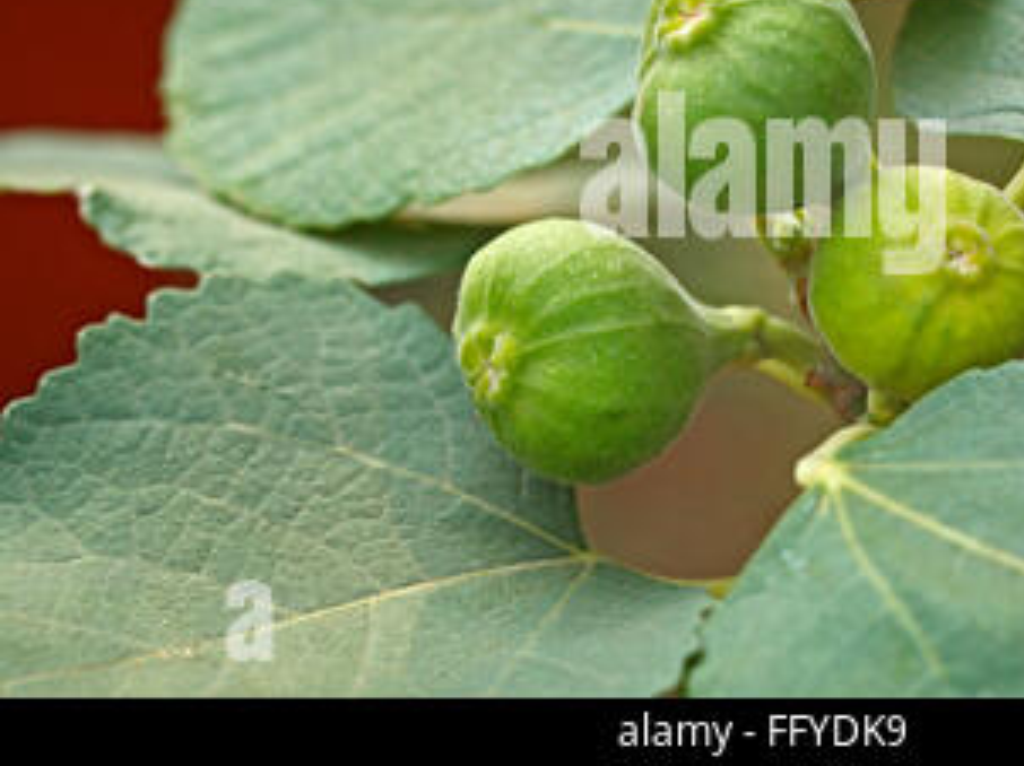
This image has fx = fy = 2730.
For the green fig at (584, 347), the width is 3.3 cm.
The distance separating the fig fruit stem at (774, 350) and the green fig at (584, 347) is roughly 4.0 cm.
In the real world, the longest dimension of the fig fruit stem at (774, 350) is about 2.3 cm.
